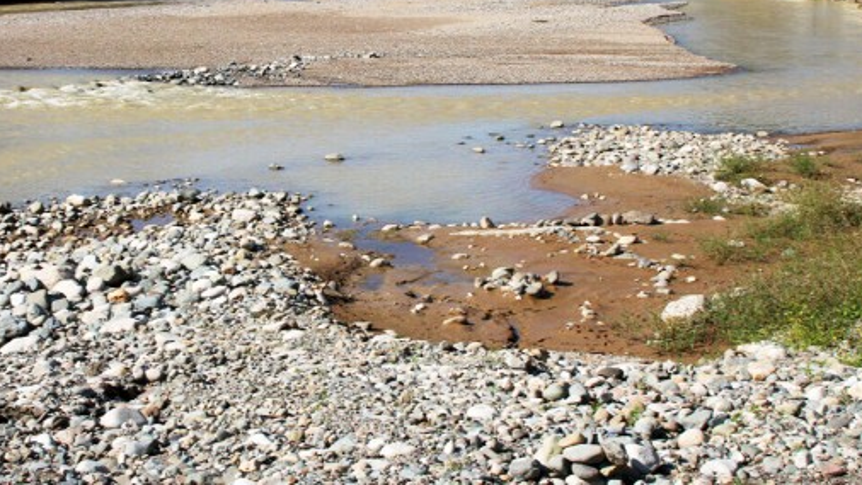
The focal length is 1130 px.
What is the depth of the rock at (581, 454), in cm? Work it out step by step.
Opposite edges: (562, 454), (605, 454)
True span ≈ 24.5 cm
Span in the image = 605 − 562 = 43 px
Distance = focal length × true span / span in the image = 1130 × 24.5 / 43 = 643.8 cm
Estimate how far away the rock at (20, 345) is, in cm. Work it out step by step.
Opposite edges: (0, 351), (38, 340)
True span ≈ 33.6 cm
Span in the image = √((38 − 0)² + (351 − 340)²) = 40 px
Distance = focal length × true span / span in the image = 1130 × 33.6 / 40 = 949.2 cm
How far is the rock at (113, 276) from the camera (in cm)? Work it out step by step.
Opposite edges: (91, 276), (129, 273)
True span ≈ 36.2 cm
Span in the image = √((129 − 91)² + (276 − 273)²) = 38 px
Distance = focal length × true span / span in the image = 1130 × 36.2 / 38 = 1076.5 cm
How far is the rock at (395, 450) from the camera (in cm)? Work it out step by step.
Opposite edges: (379, 454), (414, 447)
True span ≈ 21.3 cm
Span in the image = √((414 − 379)² + (454 − 447)²) = 36 px
Distance = focal length × true span / span in the image = 1130 × 21.3 / 36 = 668.6 cm
